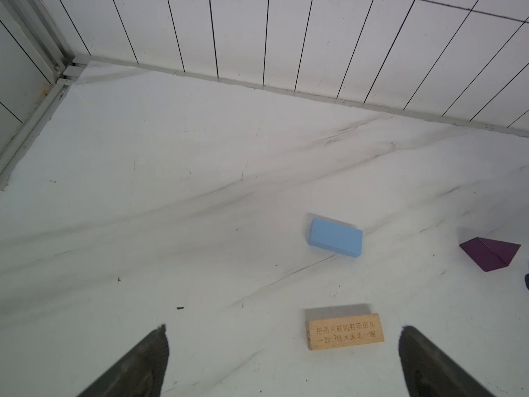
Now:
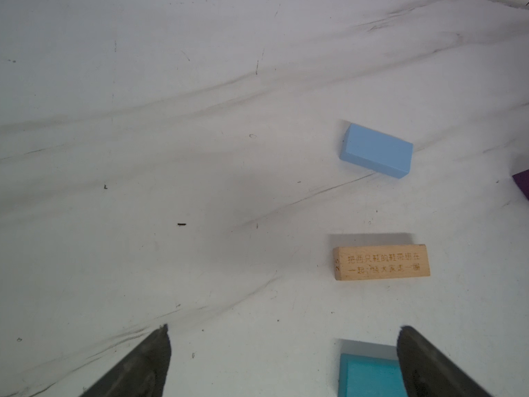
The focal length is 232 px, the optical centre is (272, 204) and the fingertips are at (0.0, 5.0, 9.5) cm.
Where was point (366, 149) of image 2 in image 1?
[326, 237]
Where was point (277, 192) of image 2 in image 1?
[258, 275]
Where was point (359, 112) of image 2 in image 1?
[321, 206]
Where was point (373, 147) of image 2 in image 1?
[331, 235]
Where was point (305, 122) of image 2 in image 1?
[280, 216]
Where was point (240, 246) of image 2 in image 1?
[228, 324]
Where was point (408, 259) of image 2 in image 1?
[365, 327]
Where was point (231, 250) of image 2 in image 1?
[221, 328]
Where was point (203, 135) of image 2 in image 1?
[200, 231]
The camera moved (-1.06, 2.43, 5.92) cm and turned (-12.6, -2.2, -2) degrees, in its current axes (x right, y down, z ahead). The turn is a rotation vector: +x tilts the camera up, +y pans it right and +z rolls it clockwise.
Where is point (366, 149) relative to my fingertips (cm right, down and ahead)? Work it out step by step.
In image 1: (326, 237)
Lens distortion: small, but non-square pixels can throw off triangulation
Depth by eye ~ 20.3 cm
Right of the camera ~ 8.2 cm
Down from the camera ~ -4.5 cm
From the fingertips = (right, down, depth) - fingertips = (8.2, -4.5, 20.3) - (0.0, 5.0, 9.5) = (8.2, -9.5, 10.8) cm
Between the fingers? no
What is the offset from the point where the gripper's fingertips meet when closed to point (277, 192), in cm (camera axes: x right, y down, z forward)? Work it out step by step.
In image 1: (258, 275)
Lens distortion: small, but non-square pixels can throw off triangulation
Depth by eye ~ 19.9 cm
Right of the camera = (x - centre x) * depth / focal length = (277 - 272) * 19.9 / 232 = 0.4 cm
Down from the camera = (y - centre y) * depth / focal length = (192 - 204) * 19.9 / 232 = -1.0 cm
From the fingertips = (right, down, depth) - fingertips = (0.4, -1.0, 19.9) - (0.0, 5.0, 9.5) = (0.4, -6.0, 10.4) cm
Between the fingers? no
